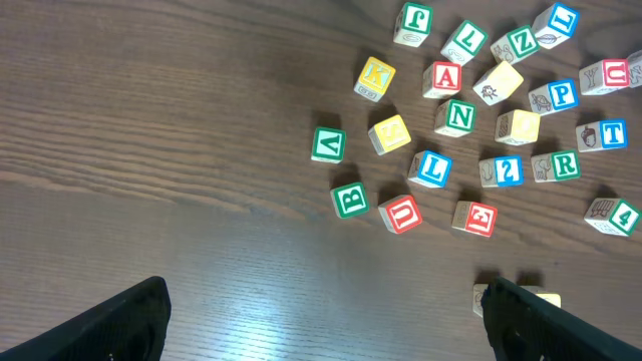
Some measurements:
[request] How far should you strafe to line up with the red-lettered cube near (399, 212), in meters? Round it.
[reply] To line the gripper up with the red-lettered cube near (399, 212), it needs to move 0.08 meters to the right.
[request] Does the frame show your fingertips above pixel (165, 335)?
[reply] Yes.
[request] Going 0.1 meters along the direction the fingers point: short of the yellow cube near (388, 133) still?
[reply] yes
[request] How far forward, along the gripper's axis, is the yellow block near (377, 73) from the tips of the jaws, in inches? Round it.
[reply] Along the tool axis, the yellow block near (377, 73) sits beyond the tool tip by 11 inches.
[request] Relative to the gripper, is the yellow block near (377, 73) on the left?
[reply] no
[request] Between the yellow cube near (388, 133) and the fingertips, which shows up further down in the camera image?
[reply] The fingertips are further down in the camera image.
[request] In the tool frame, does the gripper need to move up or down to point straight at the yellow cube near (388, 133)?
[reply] In the end effector's frame, pointing straight at the yellow cube near (388, 133) requires the gripper to move down.
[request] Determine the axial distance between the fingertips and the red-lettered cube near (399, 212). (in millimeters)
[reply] The red-lettered cube near (399, 212) lies ahead of the gripper tips, along the gripper axis, by 207 millimeters.
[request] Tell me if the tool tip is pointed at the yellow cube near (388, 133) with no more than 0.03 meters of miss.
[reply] no
